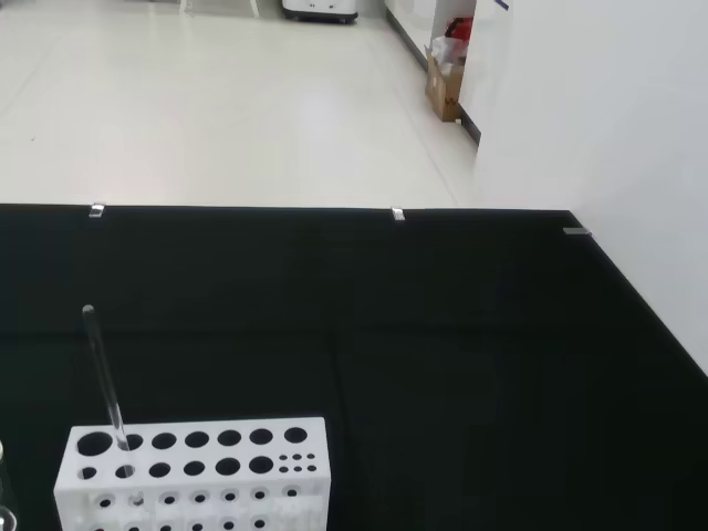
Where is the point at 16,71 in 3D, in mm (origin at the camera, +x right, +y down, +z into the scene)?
(-1523, -874, 3051)

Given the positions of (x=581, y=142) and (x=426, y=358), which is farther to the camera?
(x=581, y=142)

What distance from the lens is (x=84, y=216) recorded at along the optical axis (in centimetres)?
107.3

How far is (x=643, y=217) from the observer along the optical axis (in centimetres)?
105.9

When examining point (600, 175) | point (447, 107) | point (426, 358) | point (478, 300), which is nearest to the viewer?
point (426, 358)

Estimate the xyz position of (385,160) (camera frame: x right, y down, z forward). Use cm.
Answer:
(11.9, -43.6, 278.7)

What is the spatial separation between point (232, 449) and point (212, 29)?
374.2cm

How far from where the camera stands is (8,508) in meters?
0.592

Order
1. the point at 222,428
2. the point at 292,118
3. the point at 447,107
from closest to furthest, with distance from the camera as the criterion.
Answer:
the point at 222,428, the point at 292,118, the point at 447,107

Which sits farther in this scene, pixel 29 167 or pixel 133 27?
pixel 133 27

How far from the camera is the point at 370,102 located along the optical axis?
10.928 ft

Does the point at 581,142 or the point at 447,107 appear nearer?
the point at 581,142

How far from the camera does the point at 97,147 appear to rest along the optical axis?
8.213ft

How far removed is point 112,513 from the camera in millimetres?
581

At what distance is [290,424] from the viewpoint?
0.637 meters

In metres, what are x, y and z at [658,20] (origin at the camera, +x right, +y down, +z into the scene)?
(0.446, -0.364, 1.008)

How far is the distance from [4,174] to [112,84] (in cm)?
94.0

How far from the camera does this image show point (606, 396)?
84.5cm

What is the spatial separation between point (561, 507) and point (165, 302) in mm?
549

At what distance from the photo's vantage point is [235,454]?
60.0 centimetres

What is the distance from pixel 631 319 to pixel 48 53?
3159 mm

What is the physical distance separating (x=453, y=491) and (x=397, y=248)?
0.472 m

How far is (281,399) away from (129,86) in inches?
104.09
